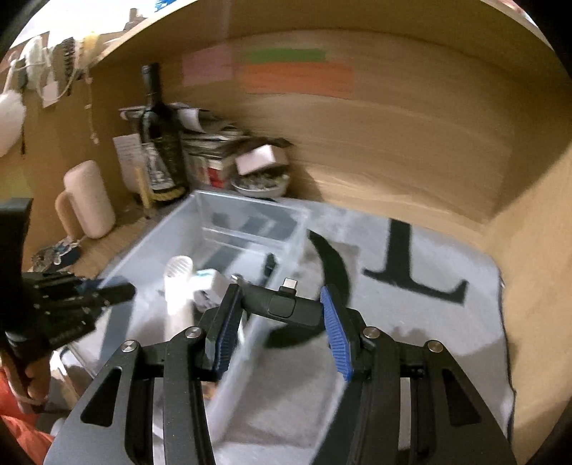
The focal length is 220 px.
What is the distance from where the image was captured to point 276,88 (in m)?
0.347

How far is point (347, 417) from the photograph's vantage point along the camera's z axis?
0.140 metres

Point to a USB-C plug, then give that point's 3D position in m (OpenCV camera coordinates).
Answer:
[282, 302], at (0.002, 0.035, 0.117)

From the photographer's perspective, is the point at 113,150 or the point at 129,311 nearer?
the point at 129,311

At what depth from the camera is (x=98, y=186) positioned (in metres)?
0.314

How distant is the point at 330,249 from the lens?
0.312 m

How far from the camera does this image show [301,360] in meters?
0.191

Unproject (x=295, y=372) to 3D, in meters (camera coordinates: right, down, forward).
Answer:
(0.015, 0.128, 0.180)

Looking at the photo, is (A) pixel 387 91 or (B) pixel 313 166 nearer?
(A) pixel 387 91

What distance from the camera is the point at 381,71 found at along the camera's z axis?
253 mm

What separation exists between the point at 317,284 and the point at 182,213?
196mm

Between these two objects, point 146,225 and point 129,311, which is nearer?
point 129,311

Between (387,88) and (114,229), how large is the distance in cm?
58.5

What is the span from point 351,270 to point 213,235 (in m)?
0.207

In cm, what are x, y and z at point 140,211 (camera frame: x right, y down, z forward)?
(-31.7, -5.9, 42.6)

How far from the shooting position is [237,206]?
0.285 metres

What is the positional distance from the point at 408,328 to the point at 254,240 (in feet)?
0.768

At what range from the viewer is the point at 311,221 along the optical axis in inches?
14.21
